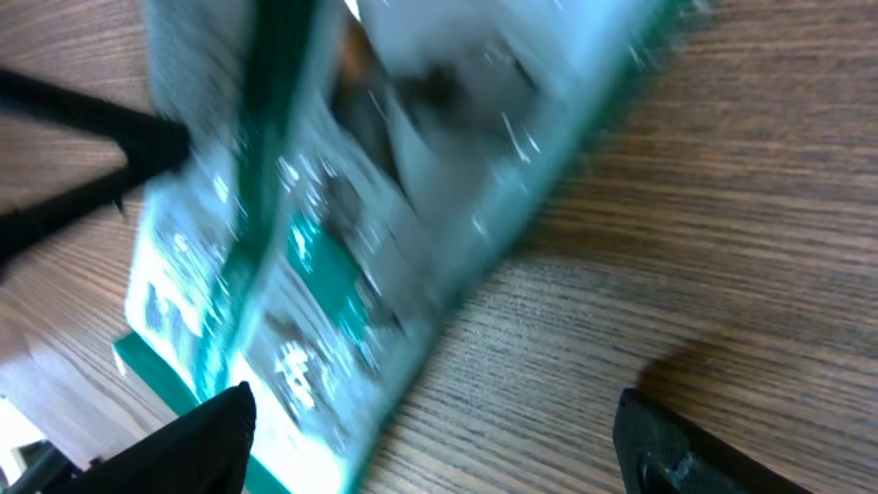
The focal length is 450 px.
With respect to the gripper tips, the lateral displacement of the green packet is 1.0 cm left.
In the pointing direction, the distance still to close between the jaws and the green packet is 3.7 cm.
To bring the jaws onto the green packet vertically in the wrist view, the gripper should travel 5.5 cm up.
